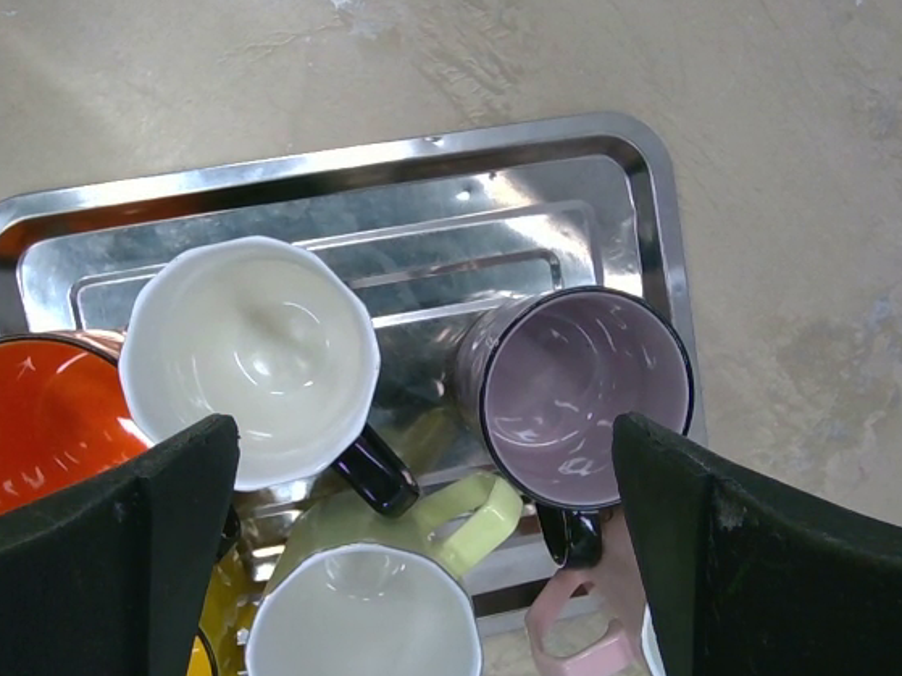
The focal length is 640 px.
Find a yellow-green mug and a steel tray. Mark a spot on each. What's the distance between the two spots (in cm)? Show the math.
Yellow-green mug: pixel (362, 646), depth ≈ 26.8 cm
Steel tray: pixel (447, 226), depth ≈ 32.6 cm
Offset across the image ≈ 19.4 cm
Depth offset = 32.6 - 26.8 = 5.8 cm
Distance = sqrt(offset across the image^2 + depth offset^2) = sqrt(19.4^2 + 5.8^2) = 20.2 cm
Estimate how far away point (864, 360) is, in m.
0.361
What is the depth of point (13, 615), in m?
0.069
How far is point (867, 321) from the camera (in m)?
0.359
